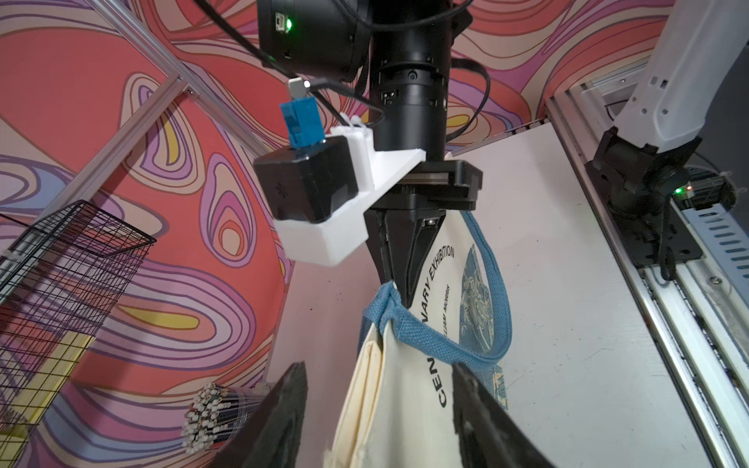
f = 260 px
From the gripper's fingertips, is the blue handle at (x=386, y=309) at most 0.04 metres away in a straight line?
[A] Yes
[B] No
[B] No
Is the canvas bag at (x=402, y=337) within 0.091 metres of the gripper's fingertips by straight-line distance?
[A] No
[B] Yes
[B] Yes
